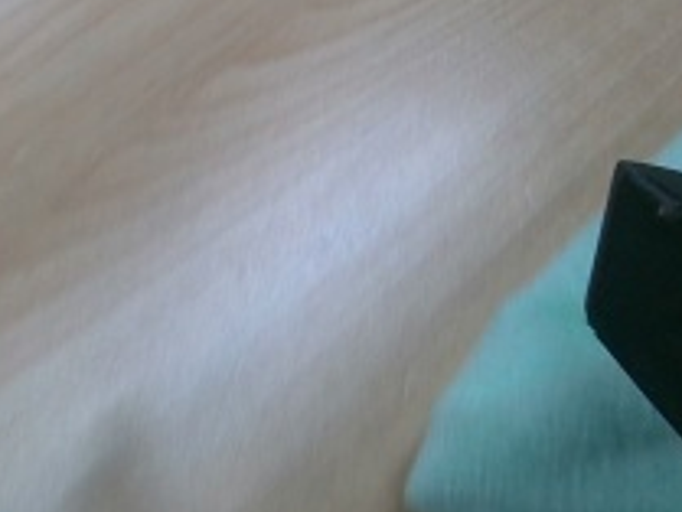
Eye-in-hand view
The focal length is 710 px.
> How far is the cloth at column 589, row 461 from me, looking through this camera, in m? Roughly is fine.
0.16 m.
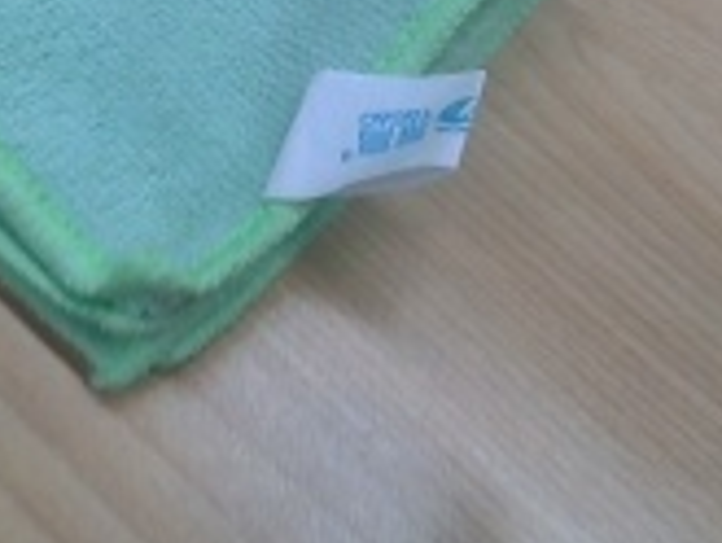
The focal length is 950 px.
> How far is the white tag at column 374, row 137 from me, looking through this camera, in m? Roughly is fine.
0.14 m.
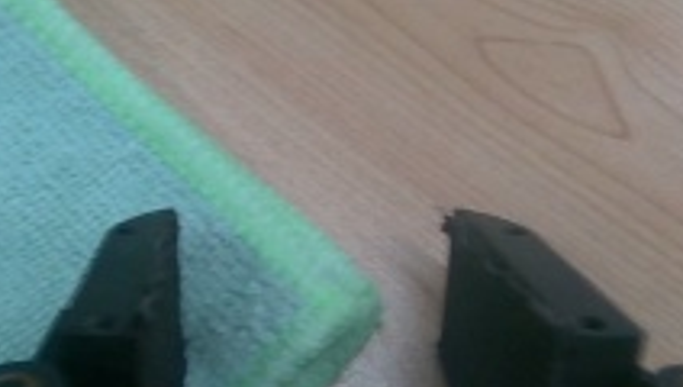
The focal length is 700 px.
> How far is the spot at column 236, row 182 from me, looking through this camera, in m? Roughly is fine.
0.10 m.
